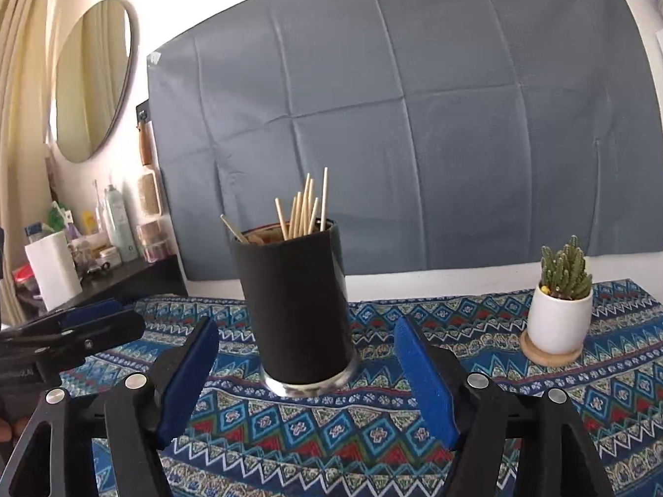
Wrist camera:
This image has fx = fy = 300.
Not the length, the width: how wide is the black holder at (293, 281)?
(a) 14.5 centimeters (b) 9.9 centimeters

(b)

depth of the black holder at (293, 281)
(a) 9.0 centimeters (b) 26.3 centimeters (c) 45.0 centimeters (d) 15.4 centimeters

(b)

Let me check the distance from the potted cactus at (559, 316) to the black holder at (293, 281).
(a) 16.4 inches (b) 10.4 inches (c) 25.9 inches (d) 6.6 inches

(b)

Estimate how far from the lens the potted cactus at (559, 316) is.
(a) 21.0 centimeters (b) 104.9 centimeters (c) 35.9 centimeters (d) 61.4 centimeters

(a)

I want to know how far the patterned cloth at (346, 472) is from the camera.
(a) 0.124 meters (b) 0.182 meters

(b)

